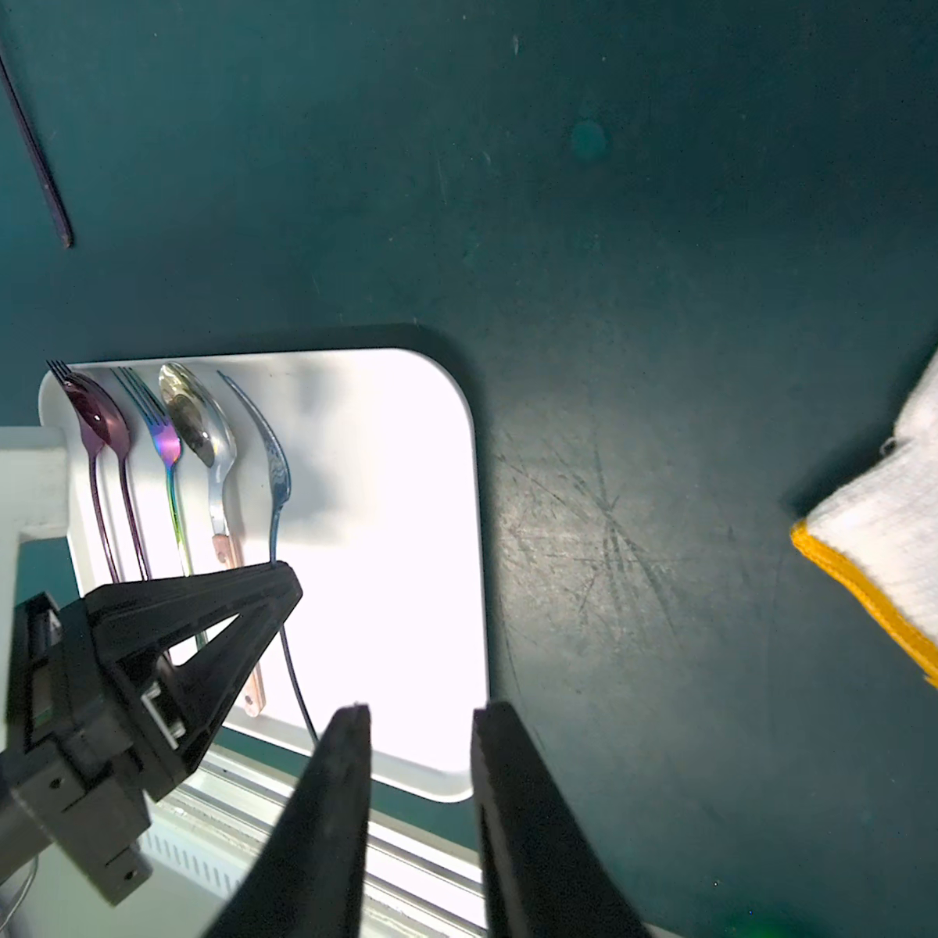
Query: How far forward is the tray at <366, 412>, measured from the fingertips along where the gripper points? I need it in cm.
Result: 17.4 cm
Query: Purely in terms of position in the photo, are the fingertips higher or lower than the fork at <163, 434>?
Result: lower
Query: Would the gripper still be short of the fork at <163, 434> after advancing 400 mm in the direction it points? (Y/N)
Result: N
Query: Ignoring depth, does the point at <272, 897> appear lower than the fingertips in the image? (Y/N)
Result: Y
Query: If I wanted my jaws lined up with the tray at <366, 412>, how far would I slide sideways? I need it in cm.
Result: 2.6 cm left
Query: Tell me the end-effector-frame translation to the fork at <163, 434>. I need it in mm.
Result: 152 mm left, 42 mm down, 221 mm forward
